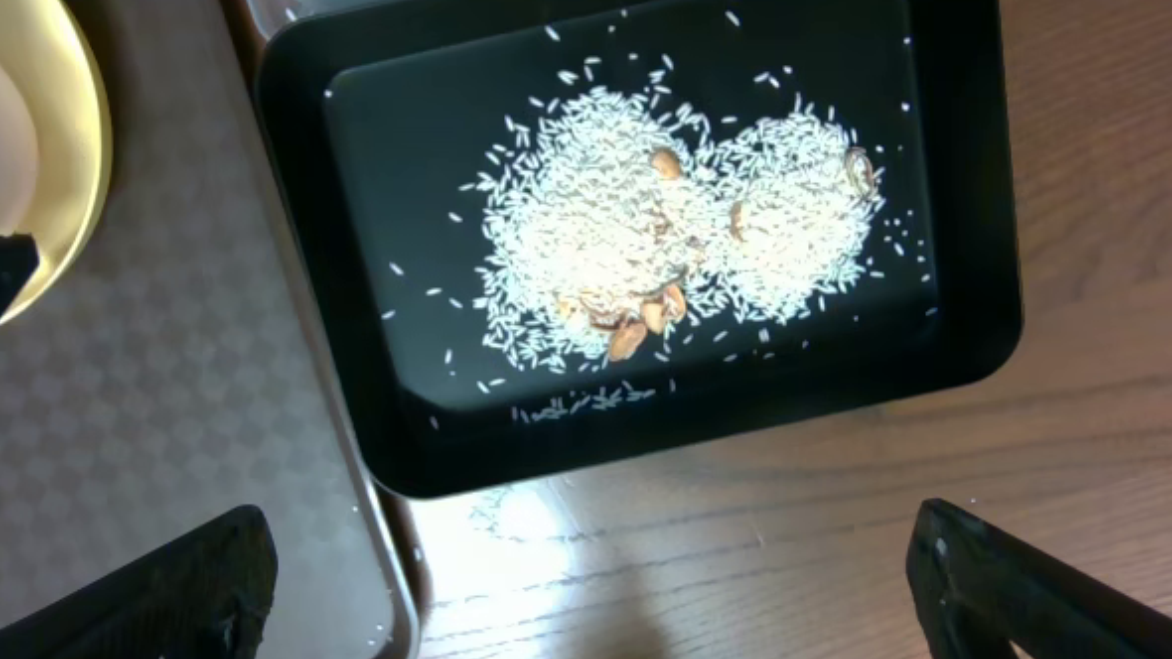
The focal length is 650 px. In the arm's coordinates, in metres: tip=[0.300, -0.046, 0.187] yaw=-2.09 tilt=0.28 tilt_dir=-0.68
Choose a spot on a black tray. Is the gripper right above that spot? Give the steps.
Black tray: pixel (396, 80)
Where the gripper would land: (559, 337)
Error right in the picture: about -0.068 m
Error up in the picture: about 0.109 m
Picture right, in the arm's axes = (cos(yaw), sin(yaw)) = (cos(-2.09), sin(-2.09)) = (-0.496, -0.868)
Picture up, in the arm's axes = (-sin(yaw), cos(yaw)) = (0.868, -0.496)
Move = error right * picture right + error up * picture up = -0.068 * (-0.496, -0.868) + 0.109 * (0.868, -0.496) = (0.128, 0.005) m
New position = tip + move = (0.300, -0.046) + (0.128, 0.005) = (0.428, -0.041) m
Distance to move = sqrt(0.128^2 + 0.005^2) = 0.128 m
Lined up (within 0.02 m)? 0.128 >= 0.02, so no
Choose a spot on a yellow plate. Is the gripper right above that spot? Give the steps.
Yellow plate: pixel (8, 10)
Where the gripper would land: (559, 337)
Error right in the picture: about -0.215 m
Error up in the picture: about 0.132 m
Picture right, in the arm's axes = (cos(yaw), sin(yaw)) = (cos(-2.09), sin(-2.09)) = (-0.496, -0.868)
Picture up, in the arm's axes = (-sin(yaw), cos(yaw)) = (0.868, -0.496)
Move = error right * picture right + error up * picture up = -0.215 * (-0.496, -0.868) + 0.132 * (0.868, -0.496) = (0.221, 0.121) m
New position = tip + move = (0.300, -0.046) + (0.221, 0.121) = (0.521, 0.075) m
Distance to move = sqrt(0.221^2 + 0.121^2) = 0.252 m
Lined up (within 0.02 m)? 0.252 >= 0.02, so no
